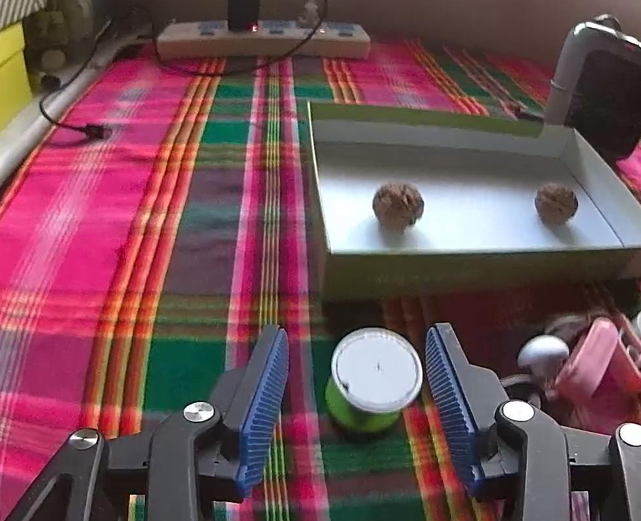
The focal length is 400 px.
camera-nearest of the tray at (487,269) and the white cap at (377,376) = the white cap
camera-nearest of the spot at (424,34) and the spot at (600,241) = the spot at (600,241)
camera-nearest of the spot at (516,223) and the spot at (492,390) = the spot at (492,390)
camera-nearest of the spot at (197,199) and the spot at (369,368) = the spot at (369,368)
